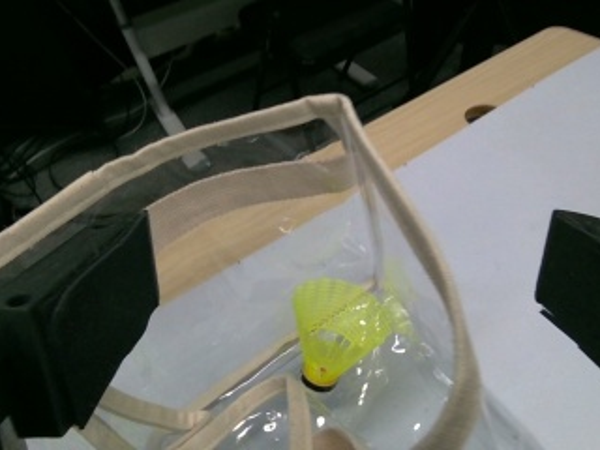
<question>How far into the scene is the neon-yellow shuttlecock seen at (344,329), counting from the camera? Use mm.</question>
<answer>It's about 258 millimetres away.</answer>
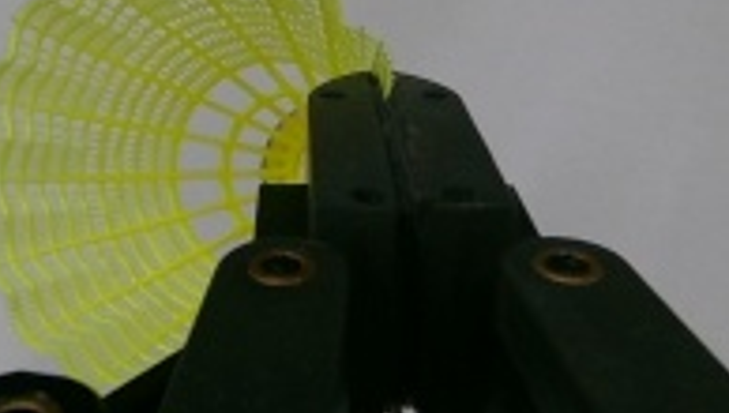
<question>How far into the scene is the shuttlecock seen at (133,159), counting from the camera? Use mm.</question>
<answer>It's about 164 millimetres away.</answer>
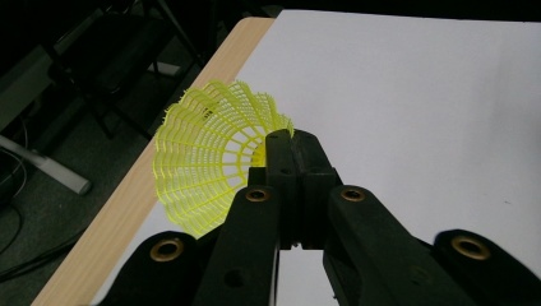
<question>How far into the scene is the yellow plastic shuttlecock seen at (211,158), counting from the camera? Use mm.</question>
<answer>It's about 171 millimetres away.</answer>
